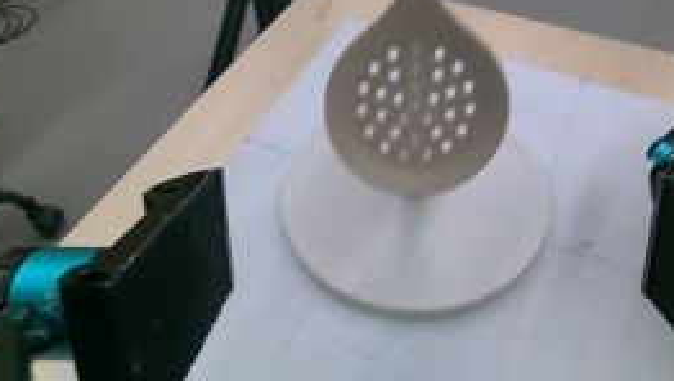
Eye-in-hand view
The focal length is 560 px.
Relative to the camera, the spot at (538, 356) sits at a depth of 1.2 ft.
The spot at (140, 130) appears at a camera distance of 4.7 ft.
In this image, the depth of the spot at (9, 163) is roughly 4.6 ft.
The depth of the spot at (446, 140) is 1.0 ft.
